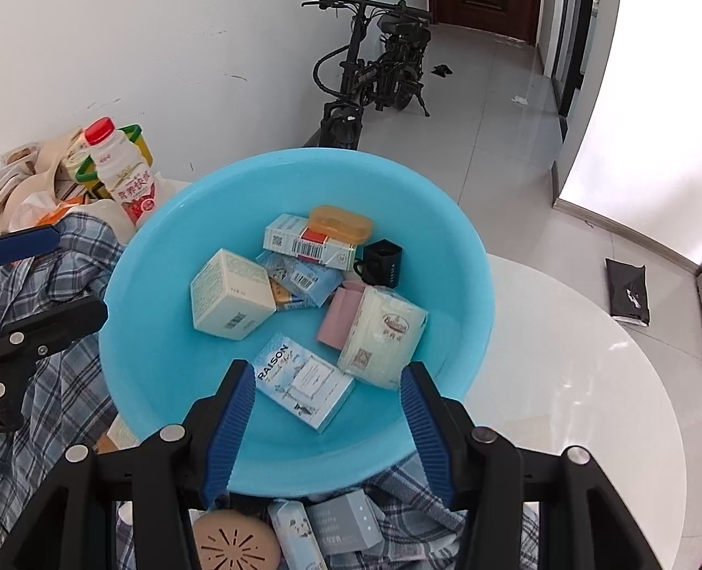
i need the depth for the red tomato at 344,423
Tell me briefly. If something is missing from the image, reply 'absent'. absent
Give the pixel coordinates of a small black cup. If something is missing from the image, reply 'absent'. 382,263
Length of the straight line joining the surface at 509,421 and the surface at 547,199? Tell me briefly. Somewhere around 57.3 inches.
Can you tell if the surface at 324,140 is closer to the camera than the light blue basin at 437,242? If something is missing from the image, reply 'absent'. no
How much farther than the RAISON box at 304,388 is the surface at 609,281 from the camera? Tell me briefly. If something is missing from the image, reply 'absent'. by 32.6 inches
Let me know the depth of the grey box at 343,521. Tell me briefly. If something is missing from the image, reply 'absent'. 8.1 inches.
